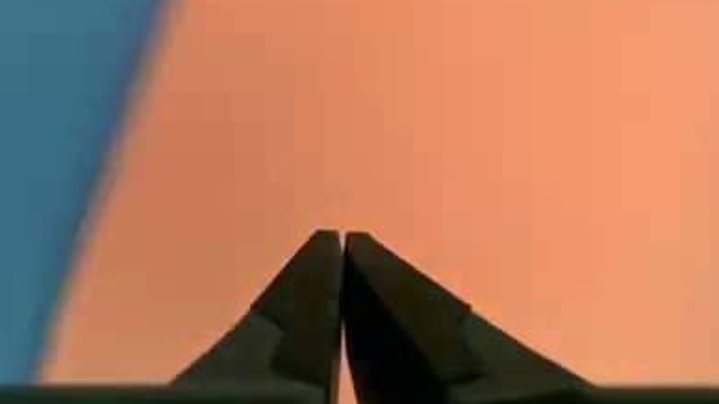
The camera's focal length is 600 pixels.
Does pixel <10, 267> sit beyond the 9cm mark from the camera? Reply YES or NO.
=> YES
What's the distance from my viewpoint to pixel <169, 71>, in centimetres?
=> 13.7cm
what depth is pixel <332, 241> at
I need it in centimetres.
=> 10.1cm
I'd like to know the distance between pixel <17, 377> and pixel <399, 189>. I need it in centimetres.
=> 10.5cm
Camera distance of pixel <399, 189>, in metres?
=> 0.164m
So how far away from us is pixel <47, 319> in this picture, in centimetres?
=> 13.7cm
